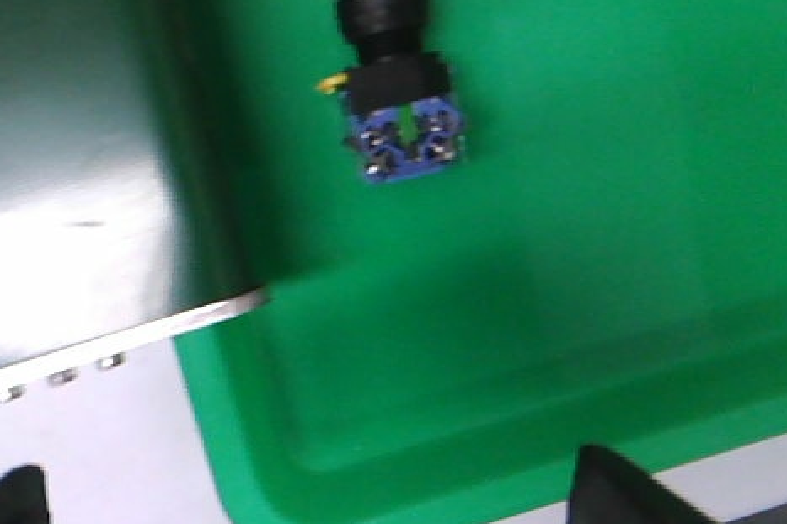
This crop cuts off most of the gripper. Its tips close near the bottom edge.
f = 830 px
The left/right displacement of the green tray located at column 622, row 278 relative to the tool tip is 10.8 cm right.
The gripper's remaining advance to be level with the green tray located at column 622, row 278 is 18.2 cm.
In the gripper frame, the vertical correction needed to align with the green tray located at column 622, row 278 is 2.8 cm down.
